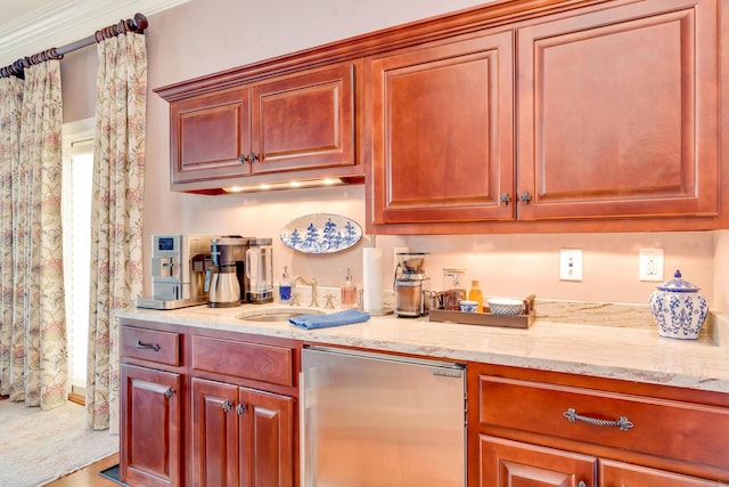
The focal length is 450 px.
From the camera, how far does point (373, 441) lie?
5.08ft

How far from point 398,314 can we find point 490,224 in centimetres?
59

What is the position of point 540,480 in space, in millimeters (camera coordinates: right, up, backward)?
(504, -679, -1285)

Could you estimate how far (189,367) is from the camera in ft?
6.57

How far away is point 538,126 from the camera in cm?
157

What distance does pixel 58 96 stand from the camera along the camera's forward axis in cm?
344

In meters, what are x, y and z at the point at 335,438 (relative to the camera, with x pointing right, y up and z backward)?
(-0.11, -0.71, -1.63)

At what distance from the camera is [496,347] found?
1418 mm

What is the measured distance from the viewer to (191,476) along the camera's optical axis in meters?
1.98

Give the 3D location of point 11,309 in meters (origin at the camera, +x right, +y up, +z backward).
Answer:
(-2.90, -0.54, -3.69)

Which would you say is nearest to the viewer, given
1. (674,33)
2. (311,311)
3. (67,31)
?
(674,33)

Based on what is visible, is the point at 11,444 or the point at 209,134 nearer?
the point at 209,134

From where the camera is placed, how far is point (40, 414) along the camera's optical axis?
3297 mm

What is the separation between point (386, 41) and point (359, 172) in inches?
21.4

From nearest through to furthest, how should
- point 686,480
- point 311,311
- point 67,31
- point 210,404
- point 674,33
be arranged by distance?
1. point 686,480
2. point 674,33
3. point 210,404
4. point 311,311
5. point 67,31

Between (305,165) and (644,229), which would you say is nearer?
(644,229)

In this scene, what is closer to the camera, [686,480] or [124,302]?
[686,480]

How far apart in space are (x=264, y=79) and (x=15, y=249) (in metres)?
2.84

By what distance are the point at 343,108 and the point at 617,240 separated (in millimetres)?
1244

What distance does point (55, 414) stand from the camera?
3.29m

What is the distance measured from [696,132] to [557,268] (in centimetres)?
70

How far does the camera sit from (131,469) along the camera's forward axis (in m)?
2.19

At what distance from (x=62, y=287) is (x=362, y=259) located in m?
2.62
